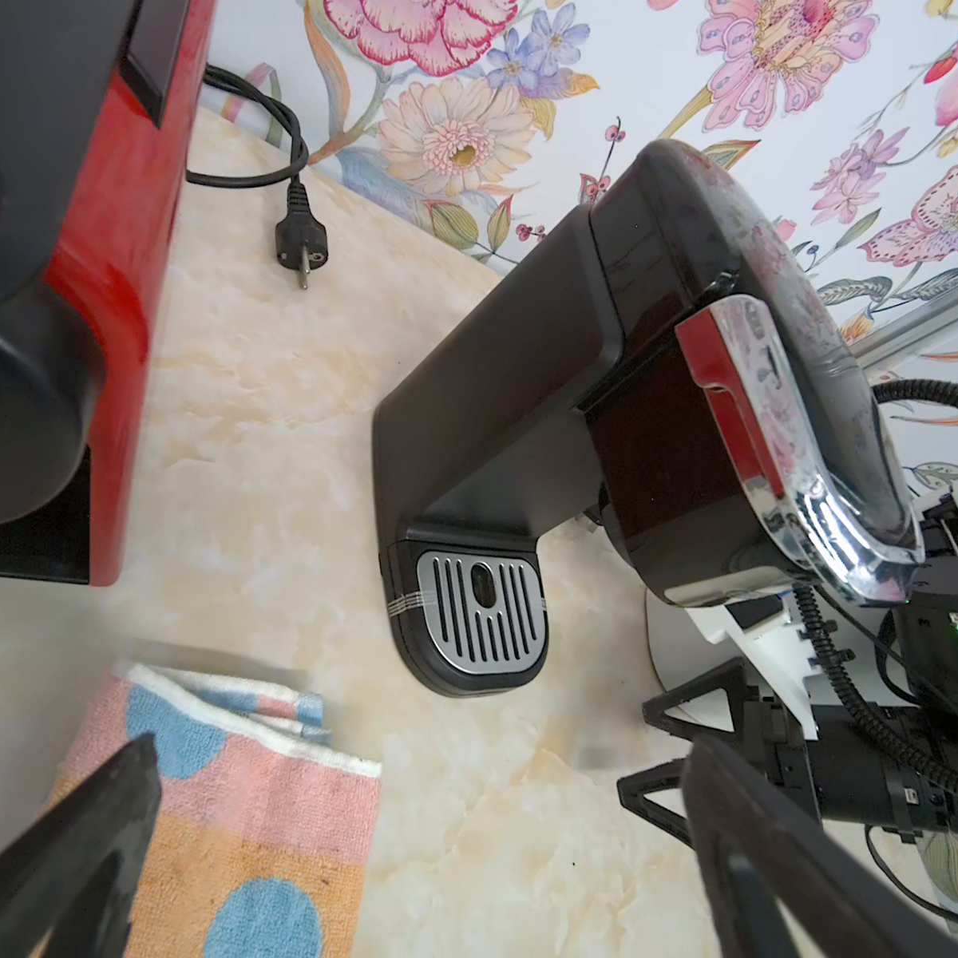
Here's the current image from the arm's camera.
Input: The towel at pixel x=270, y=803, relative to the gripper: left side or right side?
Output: left
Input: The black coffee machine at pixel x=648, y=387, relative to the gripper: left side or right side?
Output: right
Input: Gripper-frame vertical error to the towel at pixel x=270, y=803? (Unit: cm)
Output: down: 12.2
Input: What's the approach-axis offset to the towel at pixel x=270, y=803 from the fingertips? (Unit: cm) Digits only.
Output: 7.3
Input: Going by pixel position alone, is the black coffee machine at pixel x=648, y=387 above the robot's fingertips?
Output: yes
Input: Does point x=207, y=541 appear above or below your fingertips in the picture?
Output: above
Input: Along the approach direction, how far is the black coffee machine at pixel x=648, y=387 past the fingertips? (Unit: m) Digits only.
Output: 0.144
